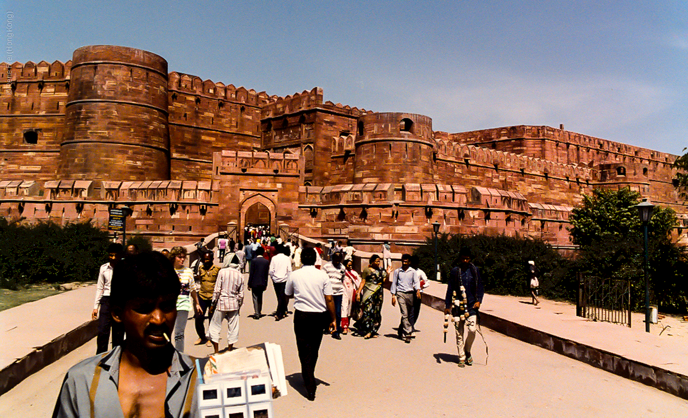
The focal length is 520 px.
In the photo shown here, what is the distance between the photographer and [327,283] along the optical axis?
4895mm

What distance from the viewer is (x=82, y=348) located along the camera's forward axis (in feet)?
21.1

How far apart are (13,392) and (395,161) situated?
18488 mm

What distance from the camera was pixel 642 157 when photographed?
4147cm

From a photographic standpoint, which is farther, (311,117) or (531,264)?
(311,117)

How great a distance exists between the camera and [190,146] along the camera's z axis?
91.2ft

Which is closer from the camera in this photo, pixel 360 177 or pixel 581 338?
pixel 581 338

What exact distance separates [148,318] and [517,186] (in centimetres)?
2965

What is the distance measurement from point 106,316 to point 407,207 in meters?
15.5

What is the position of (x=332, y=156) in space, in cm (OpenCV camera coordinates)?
(-57, -259, 2583)

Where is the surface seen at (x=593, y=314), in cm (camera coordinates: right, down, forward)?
(428, 182, 895)

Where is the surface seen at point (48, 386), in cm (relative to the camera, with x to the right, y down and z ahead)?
(-266, 160, 469)

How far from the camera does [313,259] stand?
5.15m

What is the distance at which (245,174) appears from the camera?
2145 centimetres

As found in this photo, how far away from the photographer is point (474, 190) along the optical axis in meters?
21.0

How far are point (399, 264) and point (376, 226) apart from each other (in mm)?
3395

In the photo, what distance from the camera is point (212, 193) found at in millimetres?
21031

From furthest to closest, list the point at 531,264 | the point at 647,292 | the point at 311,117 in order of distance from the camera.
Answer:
the point at 311,117
the point at 531,264
the point at 647,292

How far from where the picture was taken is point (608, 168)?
33.3 m

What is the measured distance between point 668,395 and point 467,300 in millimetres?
1988

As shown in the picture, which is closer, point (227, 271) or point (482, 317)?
point (227, 271)

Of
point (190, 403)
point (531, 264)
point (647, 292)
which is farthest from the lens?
point (531, 264)

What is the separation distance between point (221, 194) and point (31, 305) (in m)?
13.0
